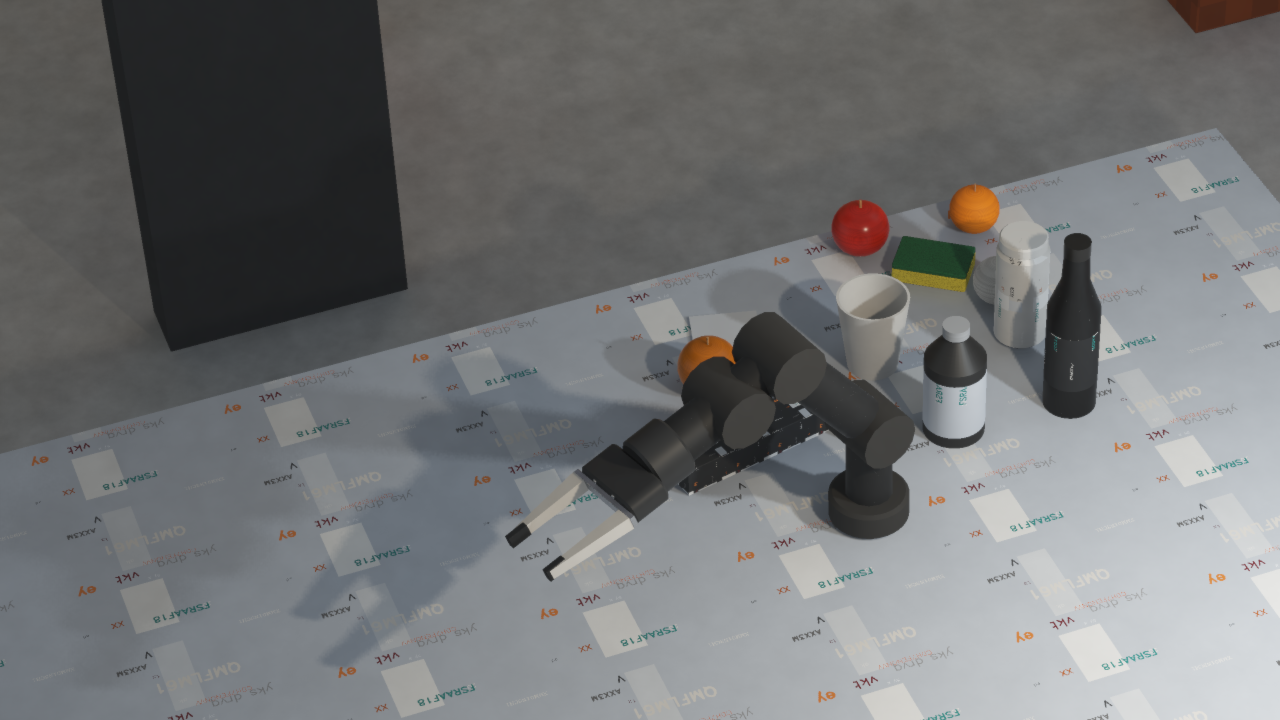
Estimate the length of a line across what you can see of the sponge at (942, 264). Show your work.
Physical size ≈ 9.3 cm
Edge pixels: (894, 257), (972, 269)
Size in the image = √((972 − 894)² + (269 − 257)²) = 79 px
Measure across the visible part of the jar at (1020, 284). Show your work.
Physical size ≈ 6.0 cm
Edge pixels: (995, 284), (1048, 285)
Size in the image = √((1048 − 995)² + (285 − 284)²) = 53 px
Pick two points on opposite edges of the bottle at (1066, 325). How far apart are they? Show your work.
Physical size ≈ 5.9 cm
Edge pixels: (1046, 324), (1100, 327)
Size in the image = √((1100 − 1046)² + (327 − 324)²) = 54 px
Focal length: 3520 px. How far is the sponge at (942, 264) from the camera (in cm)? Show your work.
Distance from the camera = focal length × physical size / size in the image = 3520 × 9.3 / 79 = 414.4 cm
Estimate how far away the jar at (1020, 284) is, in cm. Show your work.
Distance from the camera = focal length × physical size / size in the image = 3520 × 6.0 / 53 = 398.5 cm
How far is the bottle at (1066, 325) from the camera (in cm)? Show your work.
Distance from the camera = focal length × physical size / size in the image = 3520 × 5.9 / 54 = 384.6 cm
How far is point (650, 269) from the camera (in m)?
5.37
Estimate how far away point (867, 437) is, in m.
3.71
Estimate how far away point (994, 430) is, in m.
3.93
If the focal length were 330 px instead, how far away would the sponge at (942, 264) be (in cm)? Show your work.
Distance from the camera = focal length × physical size / size in the image = 330 × 9.3 / 79 = 38.8 cm
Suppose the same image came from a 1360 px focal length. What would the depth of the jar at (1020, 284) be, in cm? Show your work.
Distance from the camera = focal length × physical size / size in the image = 1360 × 6.0 / 53 = 154.0 cm
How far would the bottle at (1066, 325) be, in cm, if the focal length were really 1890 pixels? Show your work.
Distance from the camera = focal length × physical size / size in the image = 1890 × 5.9 / 54 = 206.5 cm
